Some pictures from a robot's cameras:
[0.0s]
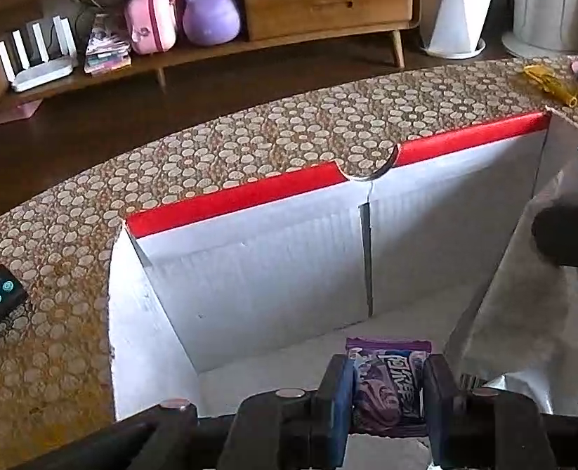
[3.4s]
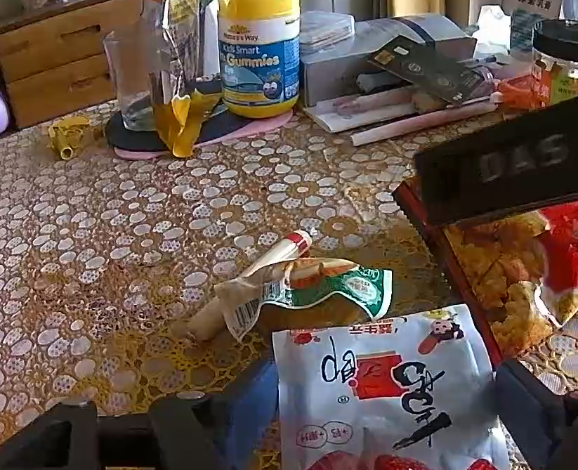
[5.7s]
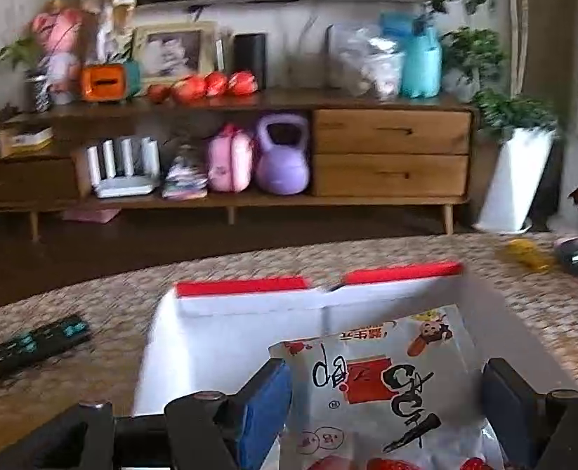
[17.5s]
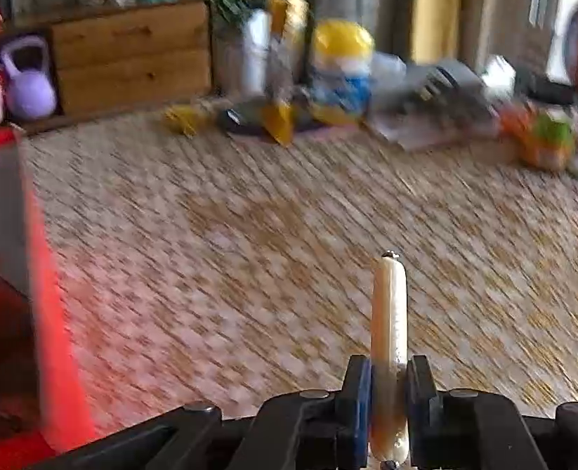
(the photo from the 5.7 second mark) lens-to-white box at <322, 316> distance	35.4 centimeters
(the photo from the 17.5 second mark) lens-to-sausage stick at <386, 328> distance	13.5 centimeters
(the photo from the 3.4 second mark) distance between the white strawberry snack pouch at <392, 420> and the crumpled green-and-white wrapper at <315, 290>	6.0 centimeters
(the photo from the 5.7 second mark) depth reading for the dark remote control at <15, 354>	41.7 centimeters
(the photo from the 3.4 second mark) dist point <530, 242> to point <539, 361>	4.7 centimeters
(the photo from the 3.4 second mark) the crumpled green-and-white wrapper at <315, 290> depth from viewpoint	18.8 centimeters
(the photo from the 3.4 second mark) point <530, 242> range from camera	19.2 centimeters
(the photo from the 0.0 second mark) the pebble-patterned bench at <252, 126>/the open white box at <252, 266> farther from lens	The pebble-patterned bench
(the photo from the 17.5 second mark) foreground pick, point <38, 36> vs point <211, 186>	Point <211, 186>
